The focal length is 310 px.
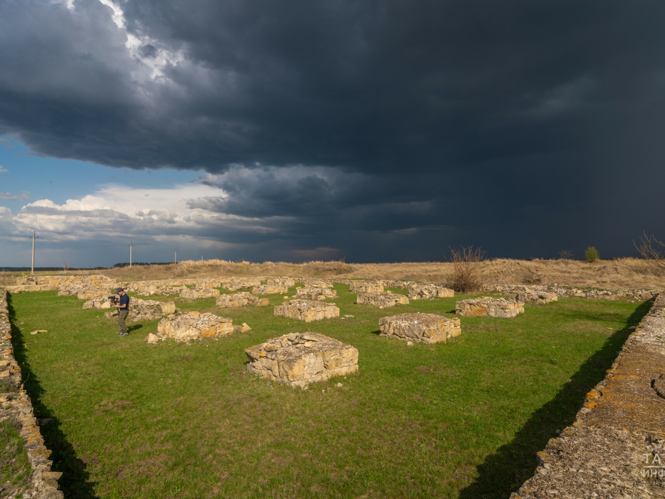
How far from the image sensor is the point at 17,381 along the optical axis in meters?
7.45

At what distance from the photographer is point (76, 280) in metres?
39.0

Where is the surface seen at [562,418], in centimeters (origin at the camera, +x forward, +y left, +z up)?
(641, -472, -348)

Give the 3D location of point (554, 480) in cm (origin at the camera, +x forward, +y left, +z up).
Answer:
(380, -270, -282)

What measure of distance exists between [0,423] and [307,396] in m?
5.83

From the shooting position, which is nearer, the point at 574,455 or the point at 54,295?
the point at 574,455

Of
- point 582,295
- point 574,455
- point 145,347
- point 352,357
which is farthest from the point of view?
point 582,295

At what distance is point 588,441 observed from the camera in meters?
4.55

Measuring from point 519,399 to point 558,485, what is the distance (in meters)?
4.15

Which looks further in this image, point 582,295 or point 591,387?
point 582,295

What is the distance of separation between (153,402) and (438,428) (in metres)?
6.64

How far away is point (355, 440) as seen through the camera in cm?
589

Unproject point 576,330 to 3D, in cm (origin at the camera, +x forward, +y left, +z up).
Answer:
(1404, -1095, -369)

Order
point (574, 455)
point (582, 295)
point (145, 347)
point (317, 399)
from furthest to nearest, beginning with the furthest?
1. point (582, 295)
2. point (145, 347)
3. point (317, 399)
4. point (574, 455)

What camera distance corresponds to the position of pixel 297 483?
4.84m

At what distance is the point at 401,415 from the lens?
6.77 metres

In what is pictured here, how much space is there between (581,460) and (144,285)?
1550 inches

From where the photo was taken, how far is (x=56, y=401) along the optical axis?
7408mm

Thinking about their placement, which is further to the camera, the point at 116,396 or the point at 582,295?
the point at 582,295

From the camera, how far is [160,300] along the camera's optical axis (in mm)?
25699

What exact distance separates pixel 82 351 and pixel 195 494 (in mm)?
10042

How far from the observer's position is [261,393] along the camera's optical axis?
791 centimetres

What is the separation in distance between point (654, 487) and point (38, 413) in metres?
10.7
